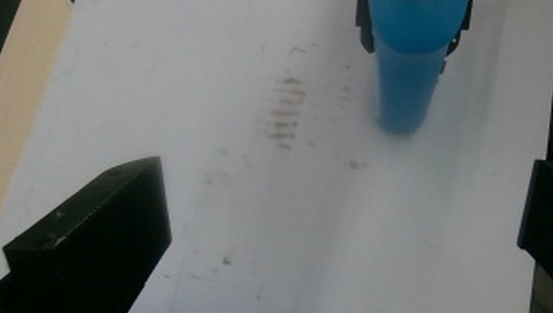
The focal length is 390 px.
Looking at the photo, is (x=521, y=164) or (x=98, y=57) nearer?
(x=521, y=164)

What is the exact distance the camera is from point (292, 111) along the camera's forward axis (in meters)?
0.374

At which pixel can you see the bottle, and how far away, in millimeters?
(411,45), 199 millimeters

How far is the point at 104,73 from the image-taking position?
0.424 meters

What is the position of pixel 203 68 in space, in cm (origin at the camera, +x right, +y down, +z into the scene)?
(-7.4, -9.0, 40.3)

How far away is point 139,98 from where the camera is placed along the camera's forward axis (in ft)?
1.341

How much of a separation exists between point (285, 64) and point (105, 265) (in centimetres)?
33.4

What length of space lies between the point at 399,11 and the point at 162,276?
0.300 meters

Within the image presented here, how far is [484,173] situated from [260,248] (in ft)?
0.690

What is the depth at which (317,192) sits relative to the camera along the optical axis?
1.153 feet

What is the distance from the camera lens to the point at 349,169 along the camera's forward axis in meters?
0.351

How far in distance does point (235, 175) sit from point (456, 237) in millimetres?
205

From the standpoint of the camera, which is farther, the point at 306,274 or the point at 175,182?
the point at 175,182

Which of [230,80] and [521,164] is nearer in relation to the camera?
[521,164]

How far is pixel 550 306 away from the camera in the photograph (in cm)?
38.3

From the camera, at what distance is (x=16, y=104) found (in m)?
0.457

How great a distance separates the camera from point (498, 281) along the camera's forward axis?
306mm

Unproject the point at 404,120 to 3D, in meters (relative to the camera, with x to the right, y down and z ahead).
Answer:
(0.106, -0.030, 0.314)
